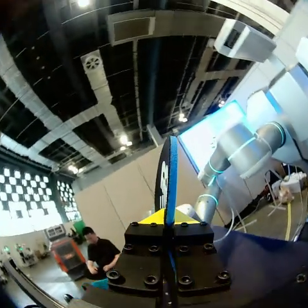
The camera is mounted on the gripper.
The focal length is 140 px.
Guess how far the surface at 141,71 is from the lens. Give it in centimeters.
378.5 centimeters.
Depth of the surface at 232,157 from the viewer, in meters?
0.363 meters.
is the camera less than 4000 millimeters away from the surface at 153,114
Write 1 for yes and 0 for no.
0
